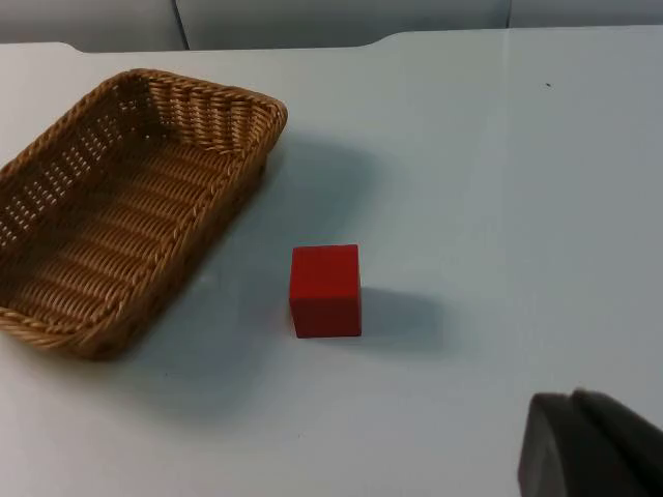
Prompt: Is the red cube more than 3 cm in width?
Options: No | Yes
Response: Yes

Prompt: The basket — depth?
Options: 59.1 cm | 104.9 cm
Response: 59.1 cm

